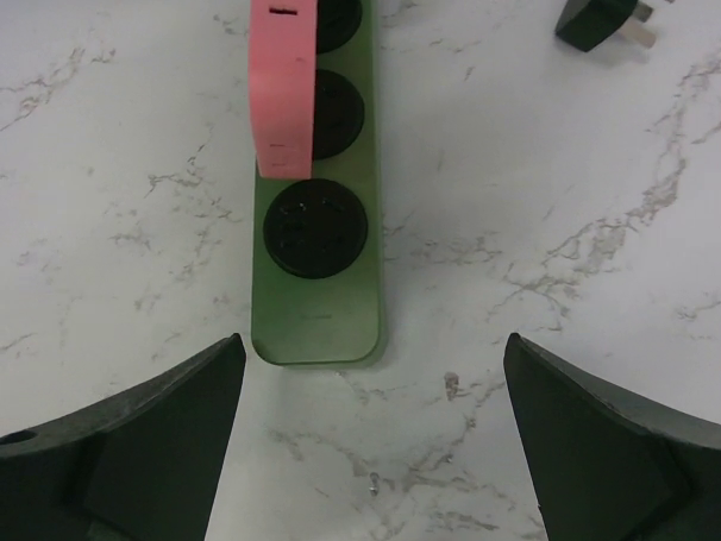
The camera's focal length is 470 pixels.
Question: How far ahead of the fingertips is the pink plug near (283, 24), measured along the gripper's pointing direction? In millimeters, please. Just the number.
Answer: 44

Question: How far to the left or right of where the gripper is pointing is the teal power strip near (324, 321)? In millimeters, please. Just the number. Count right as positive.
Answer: -17

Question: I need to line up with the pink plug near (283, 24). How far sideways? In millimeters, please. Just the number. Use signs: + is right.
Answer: -21

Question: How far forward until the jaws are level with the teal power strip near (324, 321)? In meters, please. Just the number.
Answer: 0.013

